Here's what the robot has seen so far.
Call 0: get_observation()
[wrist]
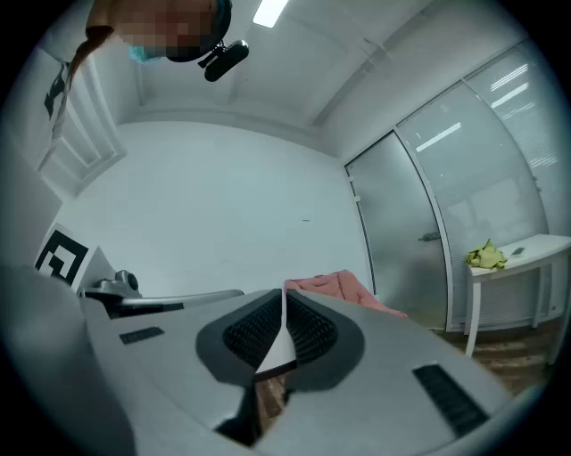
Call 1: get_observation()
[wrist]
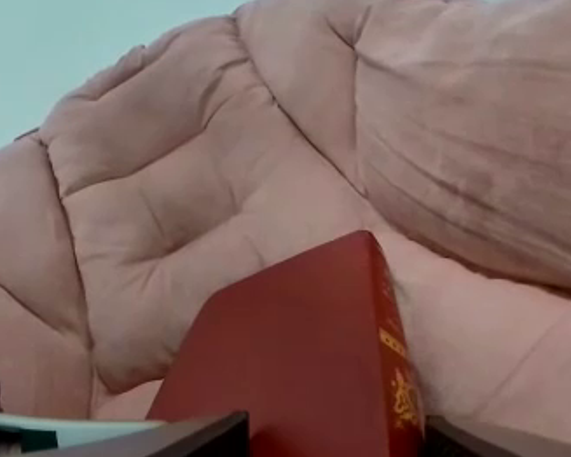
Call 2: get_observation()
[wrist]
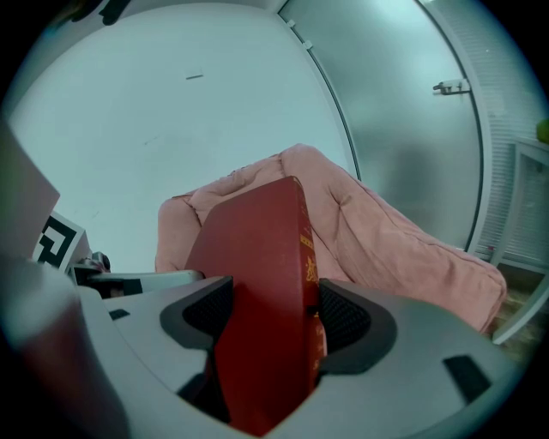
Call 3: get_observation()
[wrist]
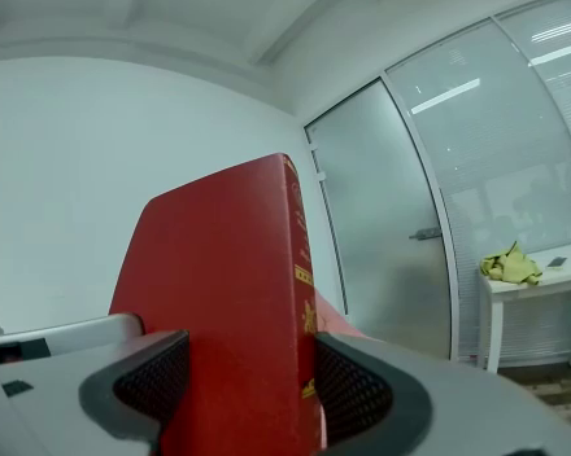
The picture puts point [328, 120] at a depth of 71 inches.
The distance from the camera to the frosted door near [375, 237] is 62 inches.
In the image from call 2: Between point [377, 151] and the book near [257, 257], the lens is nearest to the book near [257, 257].
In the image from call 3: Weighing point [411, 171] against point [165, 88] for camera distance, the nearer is point [165, 88].
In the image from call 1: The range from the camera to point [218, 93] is 15 inches.
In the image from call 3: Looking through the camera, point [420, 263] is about 52 inches away.
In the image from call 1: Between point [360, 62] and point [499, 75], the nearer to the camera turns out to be point [499, 75].
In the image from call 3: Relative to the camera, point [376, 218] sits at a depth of 61 inches.
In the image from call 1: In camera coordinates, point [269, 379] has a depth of 4 inches.
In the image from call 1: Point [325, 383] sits 3 inches from the camera.
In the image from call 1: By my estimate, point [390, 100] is 7 inches from the camera.
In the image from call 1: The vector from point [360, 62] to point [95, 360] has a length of 16 inches.
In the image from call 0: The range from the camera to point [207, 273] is 33 inches.
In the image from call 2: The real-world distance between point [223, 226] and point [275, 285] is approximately 3 inches.
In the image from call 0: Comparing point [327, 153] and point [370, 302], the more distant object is point [327, 153].
